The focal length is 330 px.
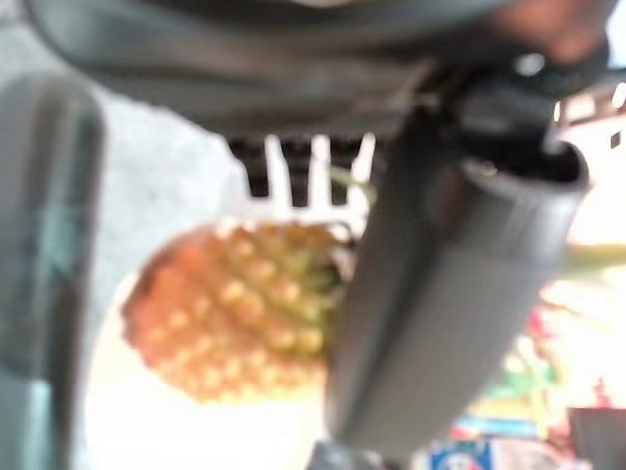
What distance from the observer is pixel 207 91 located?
0.183 feet

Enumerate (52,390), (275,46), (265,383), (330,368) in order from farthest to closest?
1. (52,390)
2. (265,383)
3. (330,368)
4. (275,46)

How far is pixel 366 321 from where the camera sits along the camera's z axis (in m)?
0.06

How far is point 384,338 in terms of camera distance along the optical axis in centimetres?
6.1

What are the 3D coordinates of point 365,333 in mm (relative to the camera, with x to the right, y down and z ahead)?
(11, 20, 65)

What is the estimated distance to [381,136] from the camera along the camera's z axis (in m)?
0.07

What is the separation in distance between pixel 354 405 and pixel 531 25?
0.08 meters

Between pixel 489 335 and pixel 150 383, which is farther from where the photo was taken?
pixel 150 383

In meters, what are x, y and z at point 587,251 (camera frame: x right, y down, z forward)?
(0.091, 0.006, 0.106)

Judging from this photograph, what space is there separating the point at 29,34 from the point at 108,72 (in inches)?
7.48

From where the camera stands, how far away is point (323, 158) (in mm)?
130

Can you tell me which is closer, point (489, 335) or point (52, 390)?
point (489, 335)

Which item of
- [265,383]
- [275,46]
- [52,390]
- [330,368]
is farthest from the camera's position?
[52,390]

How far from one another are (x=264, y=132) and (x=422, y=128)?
0.03m

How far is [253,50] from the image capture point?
0.155 ft

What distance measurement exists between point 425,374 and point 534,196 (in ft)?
0.13

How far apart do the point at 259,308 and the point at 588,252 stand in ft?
0.36

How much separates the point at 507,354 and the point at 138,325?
0.10 m

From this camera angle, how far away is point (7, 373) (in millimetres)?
145

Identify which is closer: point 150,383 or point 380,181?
point 380,181

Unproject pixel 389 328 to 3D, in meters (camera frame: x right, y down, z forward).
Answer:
(0.014, 0.017, 0.060)

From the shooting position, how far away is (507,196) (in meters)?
0.04

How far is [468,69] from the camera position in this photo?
0.163 ft
